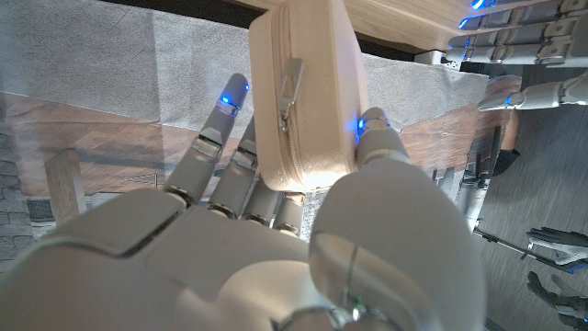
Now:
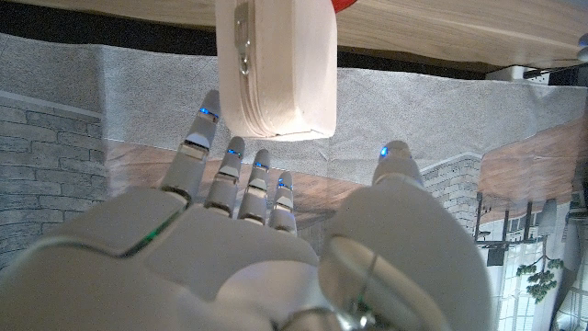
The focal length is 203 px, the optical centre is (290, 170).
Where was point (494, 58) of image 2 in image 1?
[418, 41]
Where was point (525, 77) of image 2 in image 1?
[442, 62]
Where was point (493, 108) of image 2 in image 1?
[414, 88]
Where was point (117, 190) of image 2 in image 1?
[25, 151]
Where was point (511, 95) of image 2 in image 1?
[428, 77]
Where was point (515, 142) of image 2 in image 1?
[428, 119]
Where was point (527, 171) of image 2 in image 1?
[435, 144]
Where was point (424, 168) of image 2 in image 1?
hidden
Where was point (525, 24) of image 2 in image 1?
[433, 14]
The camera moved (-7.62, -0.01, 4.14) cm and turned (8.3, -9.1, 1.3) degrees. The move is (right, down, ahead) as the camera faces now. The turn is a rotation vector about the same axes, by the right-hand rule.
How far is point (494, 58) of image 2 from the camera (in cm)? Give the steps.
In image 1: (418, 41)
Lens distortion: small, but non-square pixels can throw off triangulation
Depth by eye ~ 53.9 cm
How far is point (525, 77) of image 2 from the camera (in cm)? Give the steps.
In image 1: (442, 62)
Lens distortion: small, but non-square pixels can throw off triangulation
Depth by eye ~ 57.5 cm
